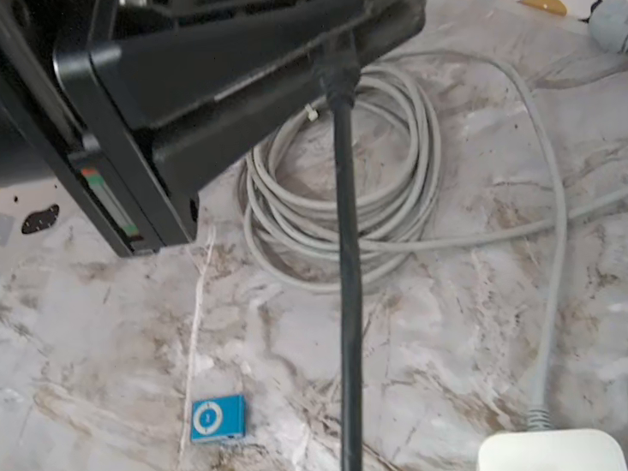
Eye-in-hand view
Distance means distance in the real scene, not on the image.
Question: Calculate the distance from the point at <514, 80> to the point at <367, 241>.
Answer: Around 17.2 centimeters, point to point.

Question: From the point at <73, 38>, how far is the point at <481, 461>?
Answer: Around 29.2 centimeters.

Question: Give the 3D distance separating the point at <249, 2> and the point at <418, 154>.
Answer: I get 37.1 centimeters.

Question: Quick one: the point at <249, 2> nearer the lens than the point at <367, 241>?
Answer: yes

